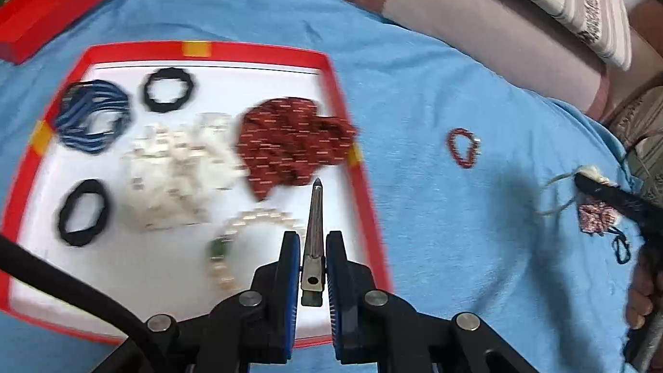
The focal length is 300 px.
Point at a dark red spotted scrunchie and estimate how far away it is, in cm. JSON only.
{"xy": [292, 144], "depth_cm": 21.8}
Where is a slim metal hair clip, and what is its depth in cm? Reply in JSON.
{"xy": [314, 226], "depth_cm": 12.0}
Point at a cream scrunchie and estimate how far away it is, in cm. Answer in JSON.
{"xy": [171, 178], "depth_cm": 16.7}
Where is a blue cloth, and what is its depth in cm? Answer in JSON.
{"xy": [244, 0], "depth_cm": 39.4}
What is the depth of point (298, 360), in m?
0.161
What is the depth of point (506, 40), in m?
0.495
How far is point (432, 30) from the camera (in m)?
0.521
